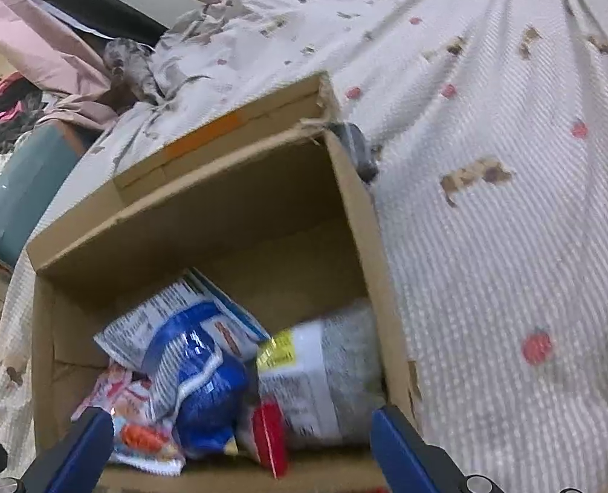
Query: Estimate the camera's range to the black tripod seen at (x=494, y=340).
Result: I can't tell, because I don't see any black tripod.
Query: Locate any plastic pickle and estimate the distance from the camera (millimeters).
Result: No plastic pickle in view, so I can't say.
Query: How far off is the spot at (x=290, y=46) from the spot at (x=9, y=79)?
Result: Around 855 mm.
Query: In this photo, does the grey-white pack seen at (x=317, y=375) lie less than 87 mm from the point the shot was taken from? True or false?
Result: False
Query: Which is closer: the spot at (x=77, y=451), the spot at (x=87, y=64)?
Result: the spot at (x=77, y=451)
